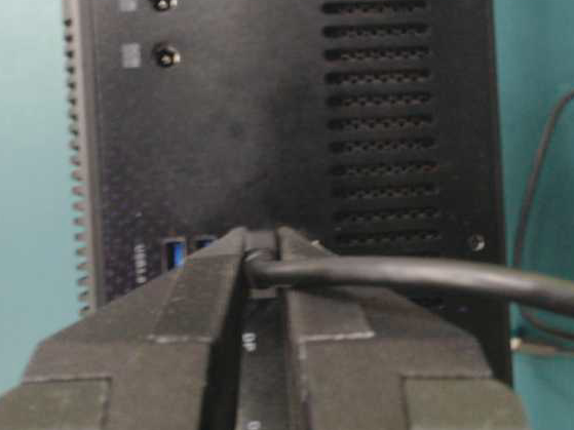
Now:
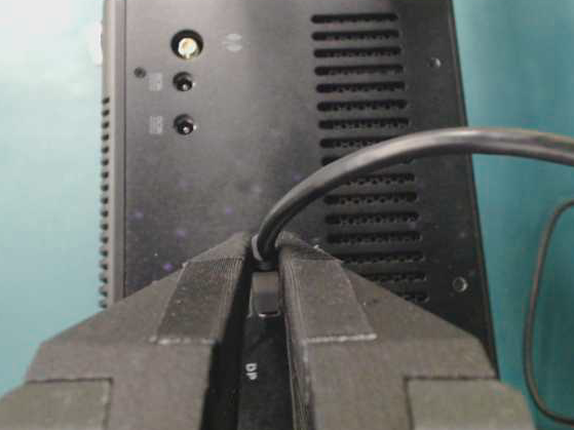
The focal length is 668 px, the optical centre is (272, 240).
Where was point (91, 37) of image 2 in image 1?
out of view
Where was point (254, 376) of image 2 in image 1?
[252, 347]
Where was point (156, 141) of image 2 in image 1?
[132, 76]
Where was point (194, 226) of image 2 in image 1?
[181, 179]
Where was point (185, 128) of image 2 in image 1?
[165, 58]
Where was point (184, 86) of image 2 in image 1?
[162, 3]
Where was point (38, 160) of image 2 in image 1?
out of view
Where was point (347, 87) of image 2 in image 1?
[358, 6]
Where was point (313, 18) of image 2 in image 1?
out of view
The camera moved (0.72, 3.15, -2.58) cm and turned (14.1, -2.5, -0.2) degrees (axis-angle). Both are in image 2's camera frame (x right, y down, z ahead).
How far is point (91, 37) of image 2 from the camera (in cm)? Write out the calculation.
Same point in image 1: out of view, so can't triangulate
Depth by eye: about 39.4 cm
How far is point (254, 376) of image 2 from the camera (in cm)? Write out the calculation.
Same point in image 1: (252, 347)
Lens distortion: small
Without the rotation = (252, 347) rotated by (-14.1, 2.5, 0.2) degrees = (280, 526)
Shift in y = 526 - 376 = 150 px
Pixels from centre = 526 - 240 = 286 px
Depth = (focal length * move down - pixels from centre * move ahead) / shift = (668 * 3.15 - 286 * (-2.58)) / 150 = (2104.2 - (-737.88)) / 150 = 2842.08 / 150 = 18.9 cm
